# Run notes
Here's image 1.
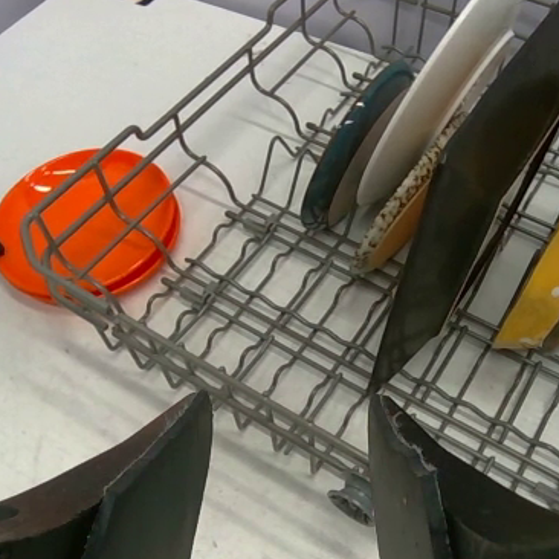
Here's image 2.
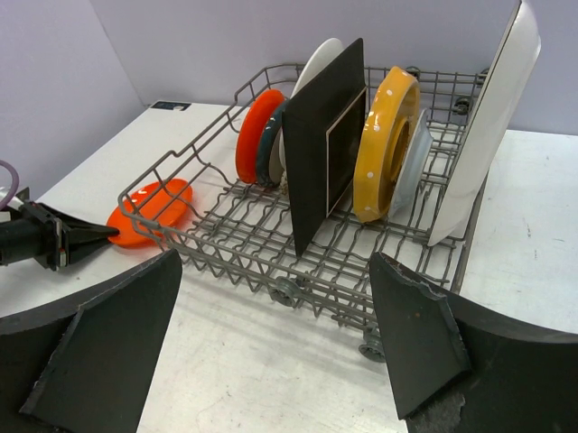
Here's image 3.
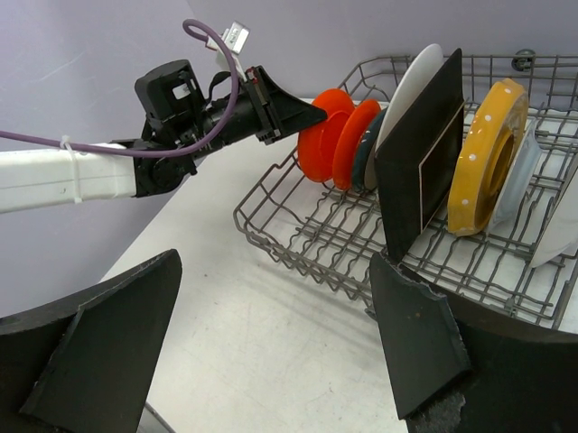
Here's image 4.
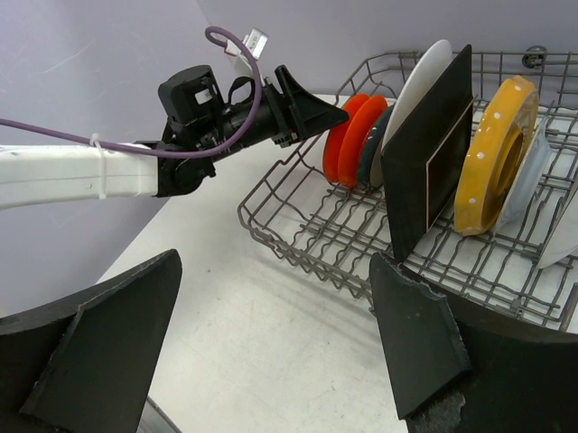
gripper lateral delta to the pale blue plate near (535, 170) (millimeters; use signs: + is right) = 269
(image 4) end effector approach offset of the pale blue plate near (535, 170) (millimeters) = 200
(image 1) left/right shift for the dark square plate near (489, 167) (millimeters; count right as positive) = 85
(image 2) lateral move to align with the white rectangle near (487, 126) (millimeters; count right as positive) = 185
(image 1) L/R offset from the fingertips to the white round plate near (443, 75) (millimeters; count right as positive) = 82
